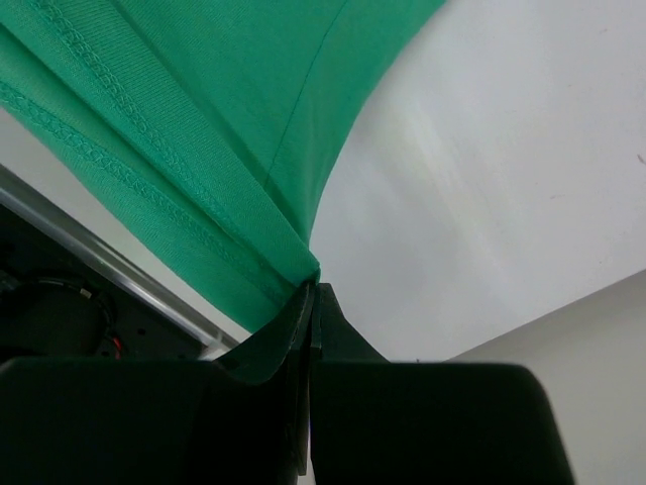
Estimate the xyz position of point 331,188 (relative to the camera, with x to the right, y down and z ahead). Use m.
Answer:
(0.000, -0.032, 0.249)

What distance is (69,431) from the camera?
0.030 meters

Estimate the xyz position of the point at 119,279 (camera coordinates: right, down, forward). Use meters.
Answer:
(-0.145, 0.027, 0.269)

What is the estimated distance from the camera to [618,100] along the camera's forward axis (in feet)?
0.759

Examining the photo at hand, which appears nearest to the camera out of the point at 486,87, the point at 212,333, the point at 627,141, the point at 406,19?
the point at 406,19

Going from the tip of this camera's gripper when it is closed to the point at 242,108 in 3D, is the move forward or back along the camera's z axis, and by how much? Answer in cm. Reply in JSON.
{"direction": "forward", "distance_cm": 2.7}

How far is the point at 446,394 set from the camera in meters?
0.032

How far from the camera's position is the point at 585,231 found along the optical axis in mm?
291

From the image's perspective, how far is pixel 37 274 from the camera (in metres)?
0.245

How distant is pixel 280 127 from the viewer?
0.185m

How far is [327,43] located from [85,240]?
0.193 m

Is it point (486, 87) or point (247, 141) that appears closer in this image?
point (247, 141)

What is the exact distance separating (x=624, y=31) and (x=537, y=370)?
27.4 centimetres

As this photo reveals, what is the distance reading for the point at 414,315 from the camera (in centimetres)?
32.8

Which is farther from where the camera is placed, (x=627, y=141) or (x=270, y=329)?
(x=627, y=141)

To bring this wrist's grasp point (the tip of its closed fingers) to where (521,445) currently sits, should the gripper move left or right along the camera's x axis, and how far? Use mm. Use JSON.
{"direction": "right", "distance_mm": 20}

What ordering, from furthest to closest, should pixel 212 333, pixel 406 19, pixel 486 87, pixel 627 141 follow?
pixel 212 333, pixel 627 141, pixel 486 87, pixel 406 19

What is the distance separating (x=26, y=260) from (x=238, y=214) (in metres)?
0.194

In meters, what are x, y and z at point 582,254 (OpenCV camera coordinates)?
(0.195, 0.011, 0.304)

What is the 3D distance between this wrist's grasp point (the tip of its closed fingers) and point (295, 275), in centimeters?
1.0

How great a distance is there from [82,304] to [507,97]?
28.7 cm

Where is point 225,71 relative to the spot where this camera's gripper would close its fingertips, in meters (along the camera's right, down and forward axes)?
(-0.041, -0.093, 0.025)

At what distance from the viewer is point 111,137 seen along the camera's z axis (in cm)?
12.1

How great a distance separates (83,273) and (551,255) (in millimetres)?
334

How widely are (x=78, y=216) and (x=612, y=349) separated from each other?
419 millimetres

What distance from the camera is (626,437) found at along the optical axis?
0.293 meters

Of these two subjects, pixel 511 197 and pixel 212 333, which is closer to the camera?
pixel 511 197
